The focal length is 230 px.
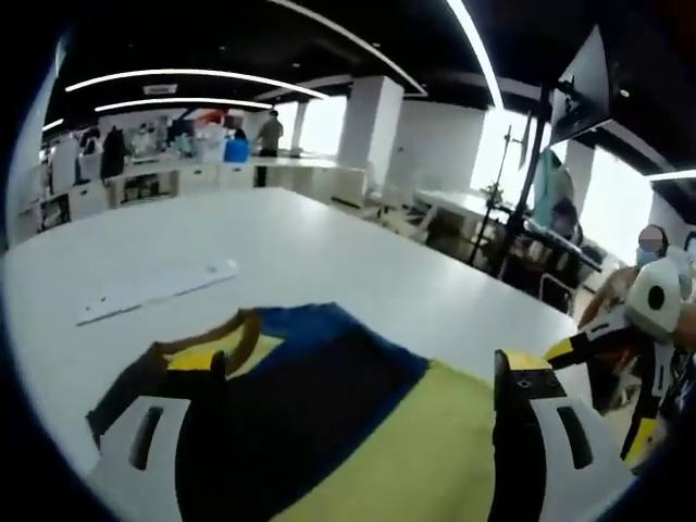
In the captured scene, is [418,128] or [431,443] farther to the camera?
[418,128]

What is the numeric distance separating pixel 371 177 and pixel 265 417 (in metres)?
3.63

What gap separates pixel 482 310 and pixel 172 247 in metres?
0.59

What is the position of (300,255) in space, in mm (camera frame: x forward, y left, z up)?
(426, 107, 3)

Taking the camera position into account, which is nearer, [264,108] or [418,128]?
[418,128]

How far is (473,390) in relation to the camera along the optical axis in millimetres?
201

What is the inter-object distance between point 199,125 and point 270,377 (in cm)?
575.3

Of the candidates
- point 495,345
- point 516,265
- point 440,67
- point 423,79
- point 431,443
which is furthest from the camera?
point 423,79

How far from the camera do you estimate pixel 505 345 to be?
276 mm

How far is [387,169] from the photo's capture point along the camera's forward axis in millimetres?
4321

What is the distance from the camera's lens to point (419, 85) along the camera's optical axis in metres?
3.45

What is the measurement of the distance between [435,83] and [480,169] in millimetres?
1865

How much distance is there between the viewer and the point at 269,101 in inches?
200.22

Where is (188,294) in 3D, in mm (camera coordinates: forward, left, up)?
(256, 236, -52)

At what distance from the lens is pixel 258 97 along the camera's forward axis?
15.716 ft

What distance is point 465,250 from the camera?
255.9 cm

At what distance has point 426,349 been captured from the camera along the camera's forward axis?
0.26m
